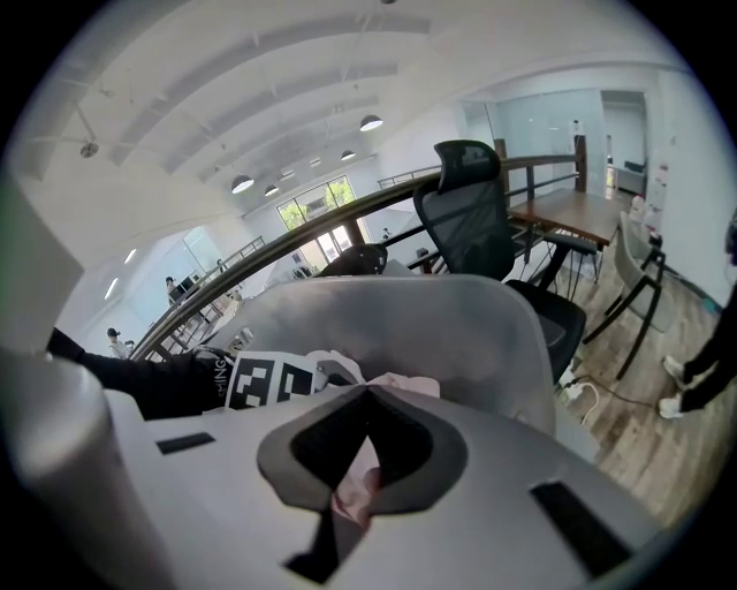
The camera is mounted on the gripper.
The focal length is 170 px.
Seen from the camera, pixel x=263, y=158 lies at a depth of 12.4 feet.
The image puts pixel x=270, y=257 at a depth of 2.2 feet.
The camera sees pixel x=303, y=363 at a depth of 0.6 feet.
